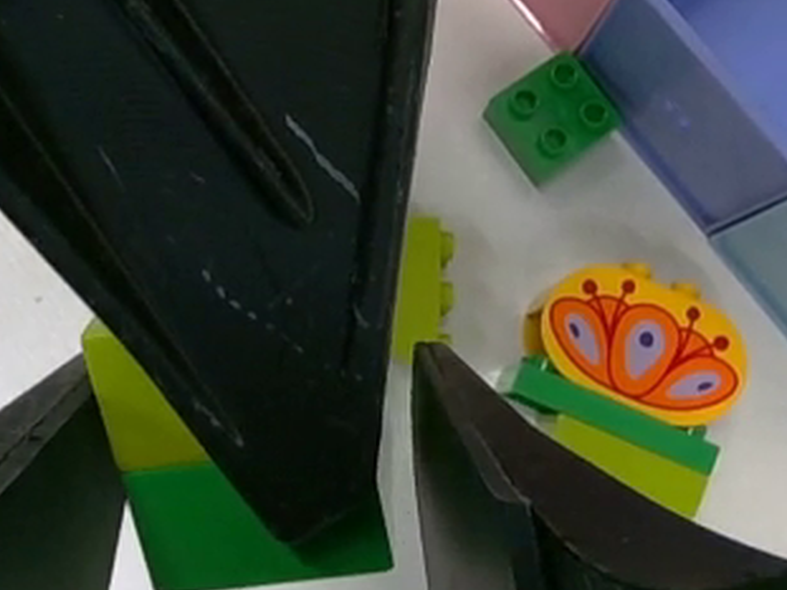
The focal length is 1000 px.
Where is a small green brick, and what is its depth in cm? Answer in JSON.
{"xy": [552, 115], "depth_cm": 32.6}
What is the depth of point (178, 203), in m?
0.10
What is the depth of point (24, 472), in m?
0.09
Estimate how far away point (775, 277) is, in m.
0.31
